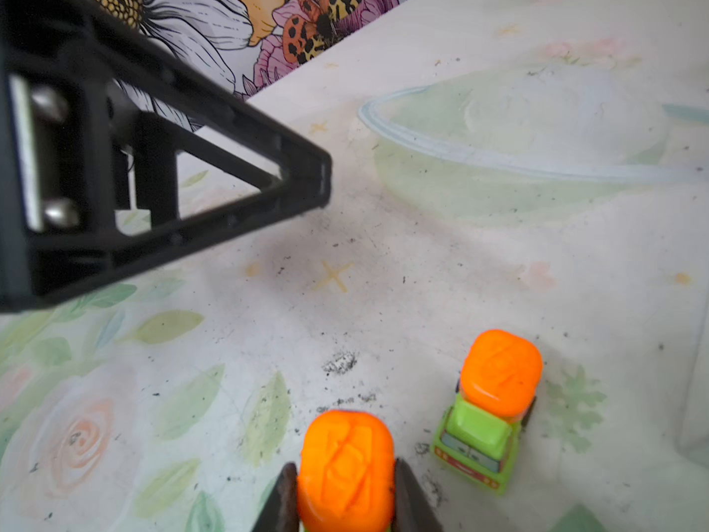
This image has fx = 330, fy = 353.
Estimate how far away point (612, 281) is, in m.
0.167
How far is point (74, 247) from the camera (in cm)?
7.4
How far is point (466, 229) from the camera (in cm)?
21.0
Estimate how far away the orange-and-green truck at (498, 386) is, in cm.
11.8
